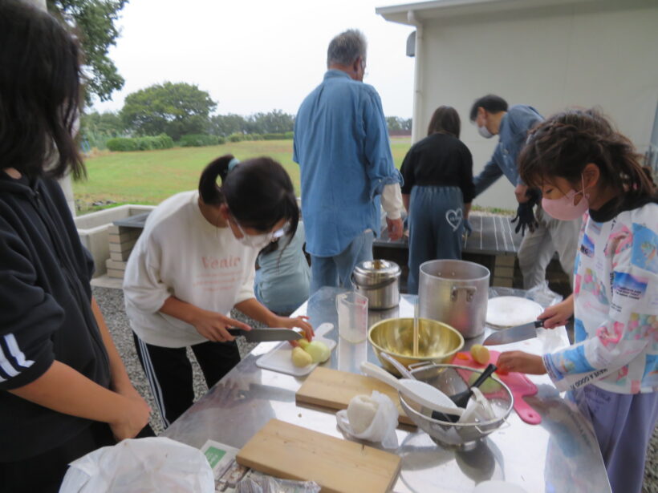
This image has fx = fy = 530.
End to end, the gold mixing bowl spans about 0.26 m.
The distance separating the gold mixing bowl at pixel (403, 341) and the white ladle at pixel (415, 390) is roughly 0.35 m.
When the white ladle at pixel (415, 390) and the gold mixing bowl are compared by distance to the camera, the closer is the white ladle.
